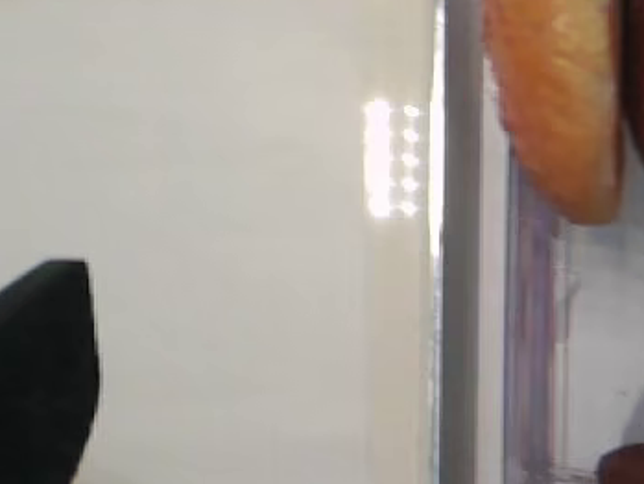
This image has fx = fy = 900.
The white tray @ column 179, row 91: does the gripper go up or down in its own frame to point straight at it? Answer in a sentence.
The gripper should go down.
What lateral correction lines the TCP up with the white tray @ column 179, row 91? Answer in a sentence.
It's 0.065 metres left.
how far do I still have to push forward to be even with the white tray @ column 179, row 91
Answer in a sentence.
I'd say 0.178 metres.
